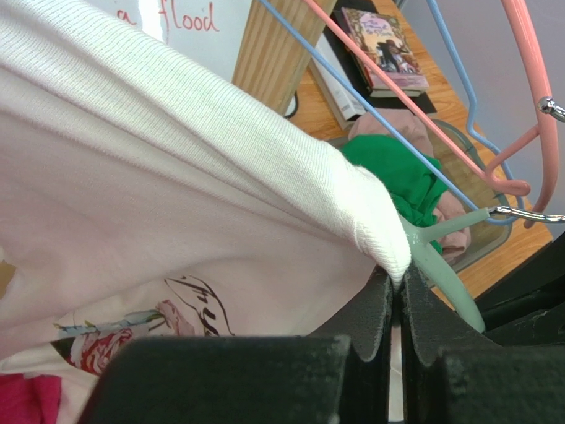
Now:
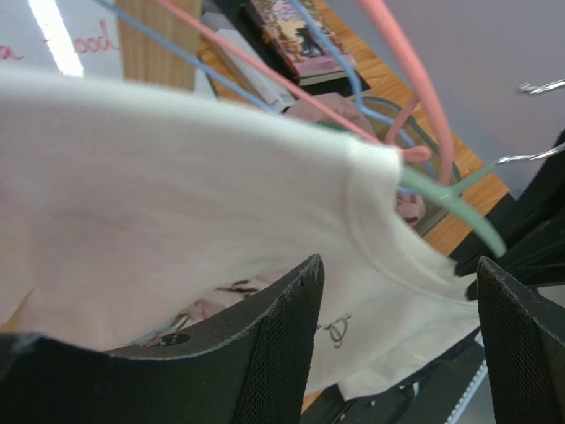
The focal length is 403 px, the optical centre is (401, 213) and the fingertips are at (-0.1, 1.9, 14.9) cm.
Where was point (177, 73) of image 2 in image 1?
[291, 62]
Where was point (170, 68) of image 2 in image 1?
[287, 55]
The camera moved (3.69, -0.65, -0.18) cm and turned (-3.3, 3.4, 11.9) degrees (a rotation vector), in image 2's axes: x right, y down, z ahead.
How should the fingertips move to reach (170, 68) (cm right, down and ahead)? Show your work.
In image 1: (287, 55)
Lens distortion: small
With the camera's turn undone = (287, 55) rotated by (3.3, -3.4, -11.9) degrees = (224, 55)
Parallax in x = 224 - 170 = 54 px
Pixels from centre = 224 - 401 = -177 px
Depth = (focal length × move right - pixels from centre × move ahead) / parallax = (403 × 3.69 - (-177) × (-0.18)) / 54 = (1487.07 - 31.86) / 54 = 1455.21 / 54 = 26.9 cm
Right of the camera ≈ -15.6 cm
Down from the camera ≈ -9.9 cm
Offset = (right, down, depth) - fingertips = (-15.6, -9.9, 26.9) - (-0.1, 1.9, 14.9) = (-15.5, -11.8, 12.0) cm
Would the fingertips close on that exact spot? no
